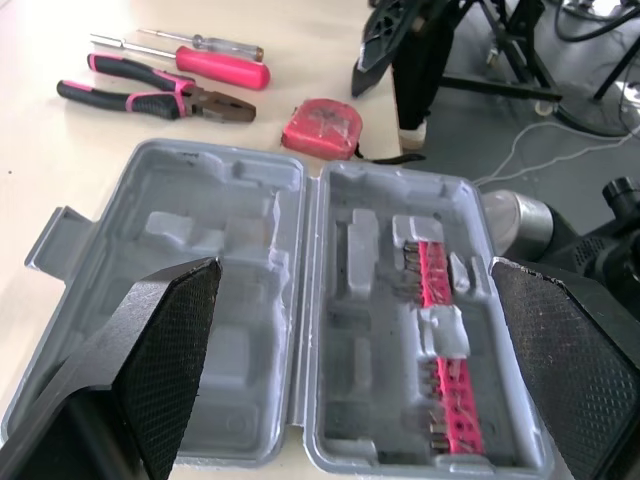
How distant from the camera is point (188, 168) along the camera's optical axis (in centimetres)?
28.4

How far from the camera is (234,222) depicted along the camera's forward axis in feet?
0.850

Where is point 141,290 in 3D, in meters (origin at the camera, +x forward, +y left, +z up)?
(0.073, 0.033, -0.010)

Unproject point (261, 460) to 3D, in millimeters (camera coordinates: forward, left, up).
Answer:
(167, 24, -94)

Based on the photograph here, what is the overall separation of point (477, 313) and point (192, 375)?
0.202 metres

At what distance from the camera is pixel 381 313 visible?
232 mm

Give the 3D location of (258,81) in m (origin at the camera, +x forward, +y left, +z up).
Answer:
(0.353, 0.053, 0.140)

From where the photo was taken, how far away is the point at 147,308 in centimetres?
6.8

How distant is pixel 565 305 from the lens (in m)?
0.073

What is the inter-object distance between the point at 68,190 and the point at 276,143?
153mm

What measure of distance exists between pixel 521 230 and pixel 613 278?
11.2 cm

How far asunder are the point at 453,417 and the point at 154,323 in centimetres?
17.5

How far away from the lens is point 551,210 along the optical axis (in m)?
0.385

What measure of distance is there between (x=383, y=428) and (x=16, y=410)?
164 mm

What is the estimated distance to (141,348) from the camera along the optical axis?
61mm

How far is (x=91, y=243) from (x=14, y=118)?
0.519 feet

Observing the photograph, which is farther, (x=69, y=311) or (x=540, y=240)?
(x=540, y=240)

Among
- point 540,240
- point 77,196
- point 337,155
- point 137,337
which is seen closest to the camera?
point 137,337

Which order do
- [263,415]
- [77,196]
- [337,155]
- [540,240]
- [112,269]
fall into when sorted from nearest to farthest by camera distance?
[263,415], [112,269], [77,196], [337,155], [540,240]

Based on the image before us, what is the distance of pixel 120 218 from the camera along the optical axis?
244 millimetres

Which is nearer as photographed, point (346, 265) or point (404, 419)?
point (404, 419)

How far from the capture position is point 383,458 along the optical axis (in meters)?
0.185
